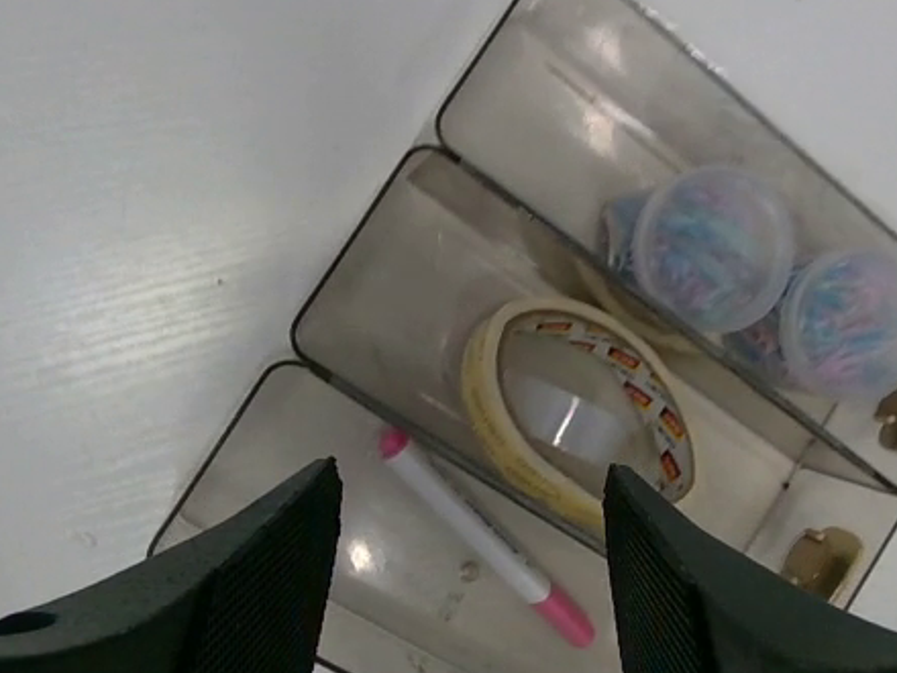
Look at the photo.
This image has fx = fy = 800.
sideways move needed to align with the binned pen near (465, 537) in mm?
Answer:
Left: 9 mm.
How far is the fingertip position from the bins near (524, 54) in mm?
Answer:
217 mm.
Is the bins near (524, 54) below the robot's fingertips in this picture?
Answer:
No.
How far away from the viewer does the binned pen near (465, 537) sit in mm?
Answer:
321 mm.
